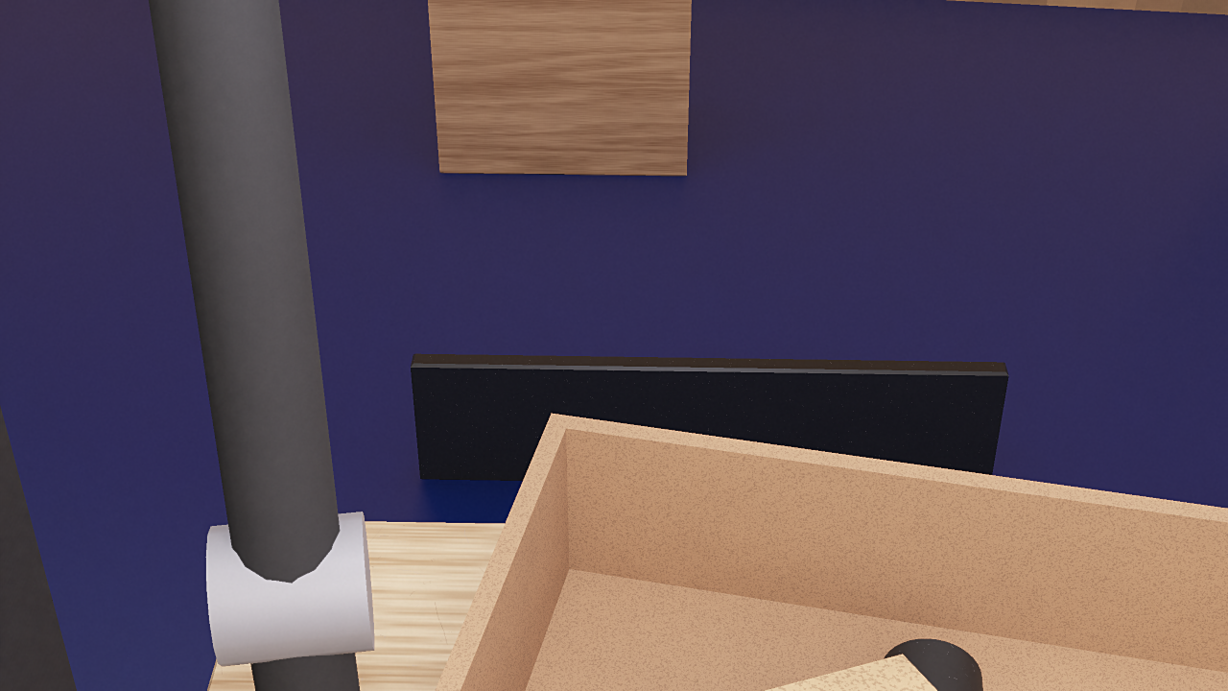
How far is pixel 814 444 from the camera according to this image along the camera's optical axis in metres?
2.38

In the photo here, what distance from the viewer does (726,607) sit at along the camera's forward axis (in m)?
1.07

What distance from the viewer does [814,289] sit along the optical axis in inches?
112.12

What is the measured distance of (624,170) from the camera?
315.0cm

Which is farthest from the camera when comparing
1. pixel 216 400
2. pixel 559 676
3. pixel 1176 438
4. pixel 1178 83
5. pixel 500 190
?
pixel 1178 83

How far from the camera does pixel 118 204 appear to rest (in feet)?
10.09

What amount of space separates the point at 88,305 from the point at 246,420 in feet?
7.19

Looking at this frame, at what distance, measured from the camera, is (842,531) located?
1030 mm

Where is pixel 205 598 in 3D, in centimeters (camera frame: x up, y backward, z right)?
(-33.7, -224.6, -54.4)

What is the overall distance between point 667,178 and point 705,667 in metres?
2.18

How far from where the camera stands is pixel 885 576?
1044 millimetres

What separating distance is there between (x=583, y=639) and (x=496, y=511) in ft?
4.42

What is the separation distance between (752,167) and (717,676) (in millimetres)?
2236

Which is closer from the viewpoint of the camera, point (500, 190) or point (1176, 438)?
point (1176, 438)

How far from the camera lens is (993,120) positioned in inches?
131.37

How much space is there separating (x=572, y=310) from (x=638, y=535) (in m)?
1.74

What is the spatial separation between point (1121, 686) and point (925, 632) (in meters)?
0.12

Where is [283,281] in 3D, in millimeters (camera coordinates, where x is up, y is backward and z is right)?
(27, -717, -141)

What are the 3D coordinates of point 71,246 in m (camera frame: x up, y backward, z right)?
(0.174, -2.961, -0.953)

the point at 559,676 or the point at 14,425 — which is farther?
the point at 14,425

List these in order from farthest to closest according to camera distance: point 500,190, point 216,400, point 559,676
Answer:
point 500,190 → point 559,676 → point 216,400

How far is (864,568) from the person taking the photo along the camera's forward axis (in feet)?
3.42

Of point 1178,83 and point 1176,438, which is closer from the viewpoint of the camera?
point 1176,438
